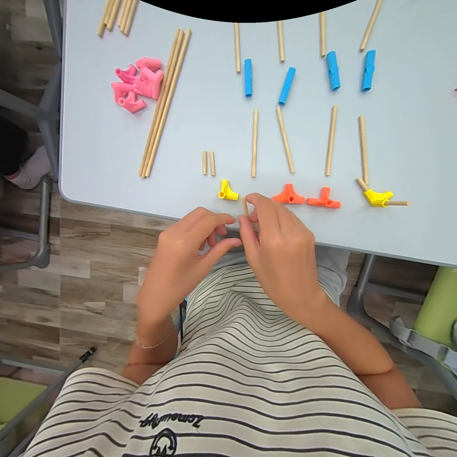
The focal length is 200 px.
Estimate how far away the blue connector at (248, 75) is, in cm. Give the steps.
Opposite edges: (247, 58), (248, 97)
Actual span ≈ 5.1 cm
Span in pixels = √((248 − 247)² + (97 − 58)²) = 39 px
Depth = focal length × actual span ÷ span in pixels = 200 × 5.1 ÷ 39 = 26.2 cm
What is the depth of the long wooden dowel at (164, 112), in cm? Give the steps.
Opposite edges: (189, 29), (146, 177)
Actual span ≈ 21.5 cm
Span in pixels = √((189 − 146)² + (177 − 29)²) = 154 px
Depth = focal length × actual span ÷ span in pixels = 200 × 21.5 ÷ 154 = 27.9 cm
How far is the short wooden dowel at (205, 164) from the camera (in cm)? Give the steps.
Opposite edges: (205, 150), (205, 175)
Actual span ≈ 3.5 cm
Span in pixels = 175 − 150 = 25 px
Depth = focal length × actual span ÷ span in pixels = 200 × 3.5 ÷ 25 = 28.0 cm
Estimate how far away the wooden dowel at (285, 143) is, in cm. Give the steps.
Opposite edges: (277, 106), (292, 173)
Actual span ≈ 9.3 cm
Span in pixels = √((292 − 277)² + (173 − 106)²) = 69 px
Depth = focal length × actual span ÷ span in pixels = 200 × 9.3 ÷ 69 = 27.0 cm
